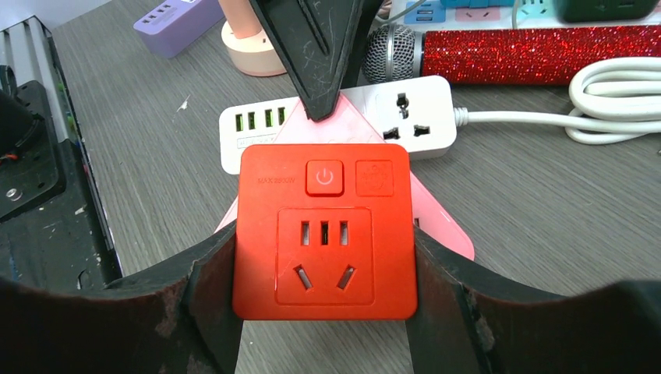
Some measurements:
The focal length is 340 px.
true width of the power button: 1.2 centimetres
grip width for the red adapter: 5.8 centimetres
viewer distance to the power button: 11.4 centimetres
nearest to cam (the white power strip located at x=404, y=107|the red adapter): the red adapter
